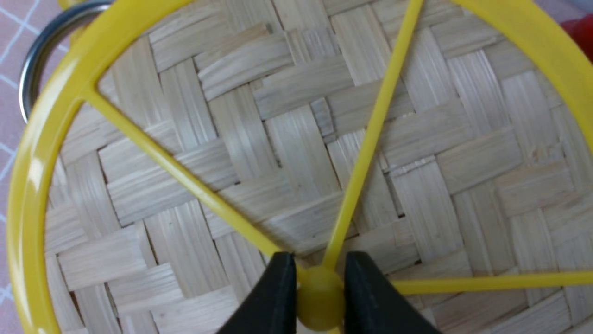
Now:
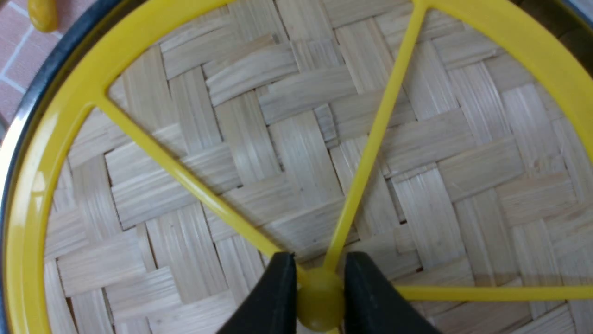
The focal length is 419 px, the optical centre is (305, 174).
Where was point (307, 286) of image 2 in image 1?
on the gripper
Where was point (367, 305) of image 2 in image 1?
on the gripper
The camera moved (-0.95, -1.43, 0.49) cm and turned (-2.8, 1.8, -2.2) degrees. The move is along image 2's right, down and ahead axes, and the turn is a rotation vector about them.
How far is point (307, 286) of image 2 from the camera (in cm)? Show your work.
Same point in image 1: it moves with the camera, so can't triangulate
Depth by eye: about 11.3 cm
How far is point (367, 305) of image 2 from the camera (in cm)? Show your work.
Same point in image 1: it moves with the camera, so can't triangulate
Depth by eye: about 8.7 cm
